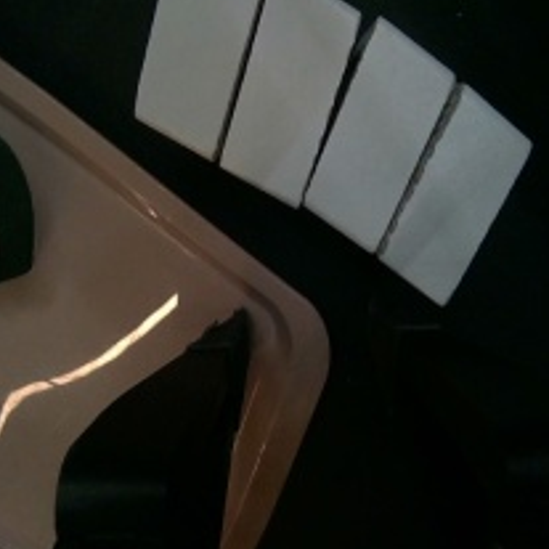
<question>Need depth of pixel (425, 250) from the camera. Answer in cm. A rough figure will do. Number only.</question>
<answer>11</answer>
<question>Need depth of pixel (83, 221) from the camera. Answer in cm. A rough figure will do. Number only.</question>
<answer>15</answer>
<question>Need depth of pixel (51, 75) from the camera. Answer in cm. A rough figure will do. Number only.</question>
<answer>14</answer>
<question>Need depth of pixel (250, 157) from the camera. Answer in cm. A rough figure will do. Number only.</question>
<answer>12</answer>
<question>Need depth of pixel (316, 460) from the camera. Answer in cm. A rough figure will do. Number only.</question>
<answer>16</answer>
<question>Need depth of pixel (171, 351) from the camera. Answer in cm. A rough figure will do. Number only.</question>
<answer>16</answer>
